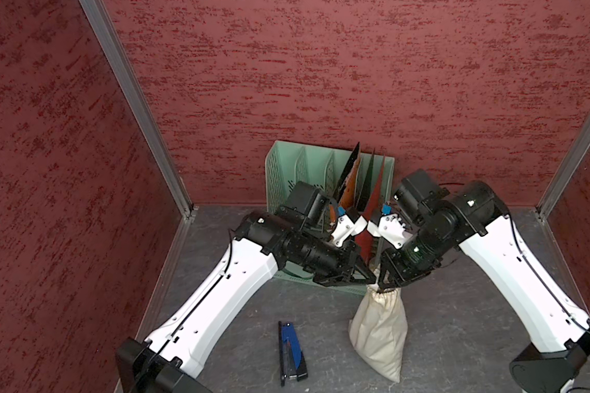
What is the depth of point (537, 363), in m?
0.492
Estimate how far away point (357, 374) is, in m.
0.886
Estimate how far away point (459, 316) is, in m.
0.989
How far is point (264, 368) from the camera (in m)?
0.893
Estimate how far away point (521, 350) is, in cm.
93.6
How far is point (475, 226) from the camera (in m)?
0.479
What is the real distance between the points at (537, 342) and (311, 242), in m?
0.359
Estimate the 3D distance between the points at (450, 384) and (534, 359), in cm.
41.7
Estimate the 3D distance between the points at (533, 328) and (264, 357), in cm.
63.9
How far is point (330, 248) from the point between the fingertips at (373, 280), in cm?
12.1
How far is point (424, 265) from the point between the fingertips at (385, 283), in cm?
12.2
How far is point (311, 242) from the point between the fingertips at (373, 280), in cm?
15.8
